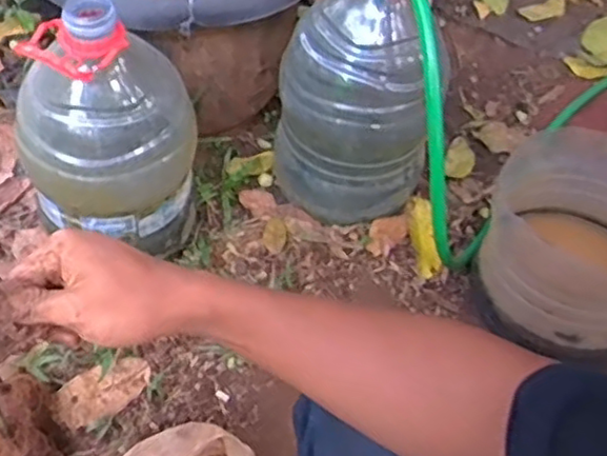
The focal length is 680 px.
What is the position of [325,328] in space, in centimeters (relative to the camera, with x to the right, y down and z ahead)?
(1.4, 6.5, 44.9)

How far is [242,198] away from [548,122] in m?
0.632

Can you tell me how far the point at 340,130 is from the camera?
3.208 feet

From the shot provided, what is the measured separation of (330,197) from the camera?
3.593ft

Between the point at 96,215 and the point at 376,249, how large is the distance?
464mm

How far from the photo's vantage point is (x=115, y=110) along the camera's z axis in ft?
2.714

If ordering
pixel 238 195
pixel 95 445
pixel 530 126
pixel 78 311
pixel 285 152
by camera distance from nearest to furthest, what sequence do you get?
pixel 78 311 < pixel 95 445 < pixel 285 152 < pixel 238 195 < pixel 530 126

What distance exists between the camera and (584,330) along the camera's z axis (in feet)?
3.008

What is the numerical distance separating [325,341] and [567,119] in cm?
111.7

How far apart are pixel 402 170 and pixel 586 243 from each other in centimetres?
29.0

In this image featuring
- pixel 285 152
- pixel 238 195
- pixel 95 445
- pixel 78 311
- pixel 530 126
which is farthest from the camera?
pixel 530 126

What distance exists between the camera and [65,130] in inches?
32.07

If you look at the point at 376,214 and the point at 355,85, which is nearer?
the point at 355,85

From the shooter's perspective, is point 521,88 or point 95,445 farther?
point 521,88

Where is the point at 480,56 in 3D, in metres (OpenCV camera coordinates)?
(0.376, -0.368, 1.495)

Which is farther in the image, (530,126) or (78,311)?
(530,126)

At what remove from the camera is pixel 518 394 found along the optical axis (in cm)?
44.0

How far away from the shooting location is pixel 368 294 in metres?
1.117

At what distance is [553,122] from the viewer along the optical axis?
1.390 m

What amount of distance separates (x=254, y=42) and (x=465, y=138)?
49.5 centimetres

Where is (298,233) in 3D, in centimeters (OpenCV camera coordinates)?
(-1.0, 0.9, 114.7)

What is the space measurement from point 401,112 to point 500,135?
0.458 m

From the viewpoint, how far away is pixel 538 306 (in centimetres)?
92.3
